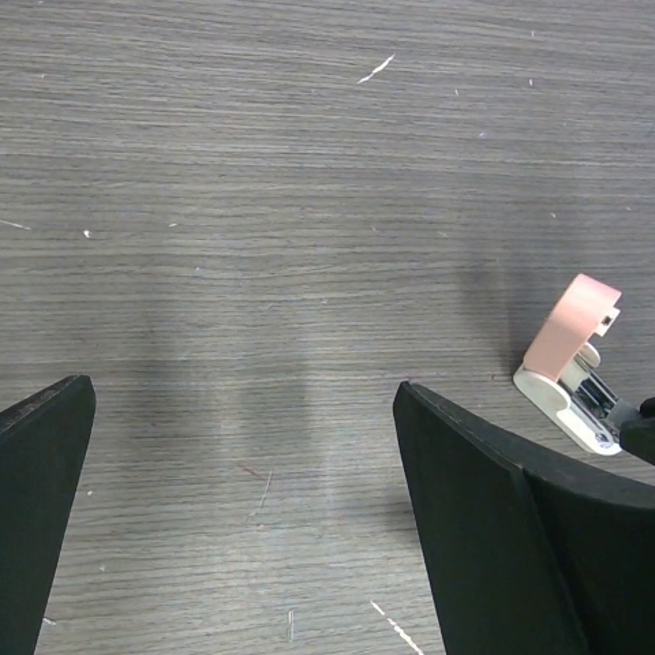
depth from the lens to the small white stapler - 22.5 centimeters
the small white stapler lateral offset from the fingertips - right 13.2 centimeters
